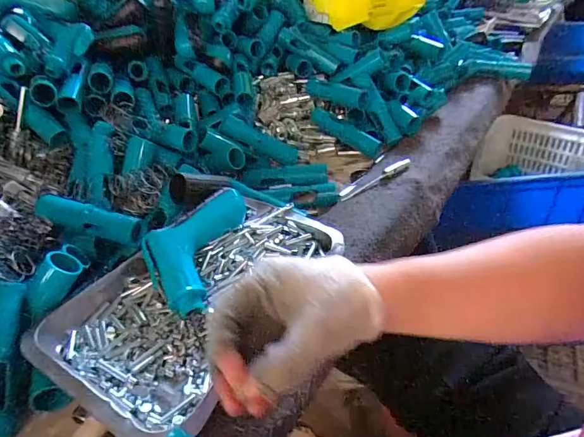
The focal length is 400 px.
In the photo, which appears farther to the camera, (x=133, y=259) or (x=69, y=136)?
(x=69, y=136)

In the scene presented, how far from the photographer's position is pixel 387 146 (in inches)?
24.42

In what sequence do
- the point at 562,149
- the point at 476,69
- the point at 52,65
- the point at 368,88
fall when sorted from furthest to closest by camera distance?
the point at 562,149, the point at 476,69, the point at 368,88, the point at 52,65

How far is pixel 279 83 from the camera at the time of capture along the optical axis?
0.708 meters

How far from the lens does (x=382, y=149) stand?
2.048ft

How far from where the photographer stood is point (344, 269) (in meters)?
0.251

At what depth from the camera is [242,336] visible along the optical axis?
9.10 inches

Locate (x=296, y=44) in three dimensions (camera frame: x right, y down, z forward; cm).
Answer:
(0.7, -31.7, 73.0)

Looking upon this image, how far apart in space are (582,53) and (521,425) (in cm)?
181.2

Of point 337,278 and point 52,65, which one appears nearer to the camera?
point 337,278

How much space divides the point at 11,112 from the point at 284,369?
50.8cm

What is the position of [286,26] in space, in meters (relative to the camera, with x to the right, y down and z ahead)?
(-0.010, -0.352, 0.737)

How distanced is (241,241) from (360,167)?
26.7cm

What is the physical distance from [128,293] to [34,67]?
359mm

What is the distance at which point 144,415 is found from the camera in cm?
28.3

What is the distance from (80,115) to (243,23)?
1.056 feet

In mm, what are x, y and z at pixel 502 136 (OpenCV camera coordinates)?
(704, -276, 1343)

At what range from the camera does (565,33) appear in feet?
5.771

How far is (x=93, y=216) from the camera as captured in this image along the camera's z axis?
0.413 meters

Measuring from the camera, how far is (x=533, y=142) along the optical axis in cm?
131.9

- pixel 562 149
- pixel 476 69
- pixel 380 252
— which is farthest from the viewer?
pixel 562 149

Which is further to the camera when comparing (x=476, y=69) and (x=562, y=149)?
(x=562, y=149)

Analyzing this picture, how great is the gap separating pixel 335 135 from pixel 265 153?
125 mm
